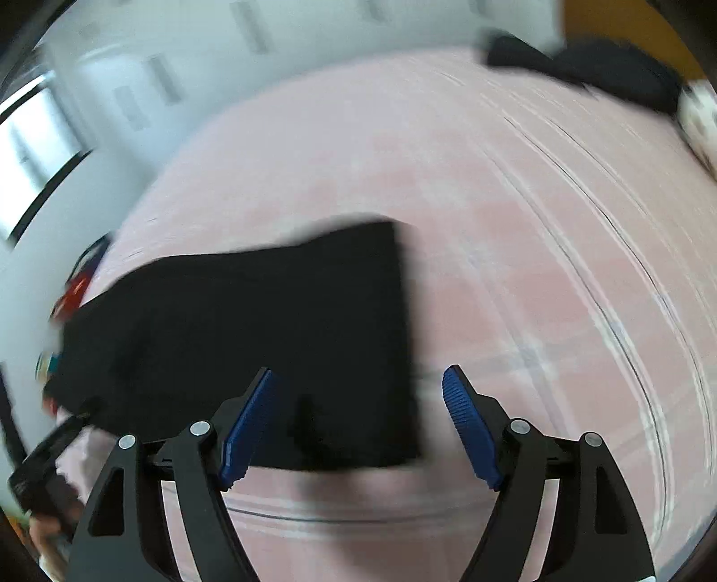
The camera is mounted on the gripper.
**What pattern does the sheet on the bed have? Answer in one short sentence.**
It has a pink and white checked pattern with lines running across it.

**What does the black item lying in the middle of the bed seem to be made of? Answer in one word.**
Fabric

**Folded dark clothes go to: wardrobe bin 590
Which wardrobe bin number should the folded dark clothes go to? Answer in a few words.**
Bin 590

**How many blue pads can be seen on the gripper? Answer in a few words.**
Two blue pads

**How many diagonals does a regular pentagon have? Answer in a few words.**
Five diagonals

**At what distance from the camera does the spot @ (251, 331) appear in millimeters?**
The camera is 196 millimetres from the spot @ (251, 331).

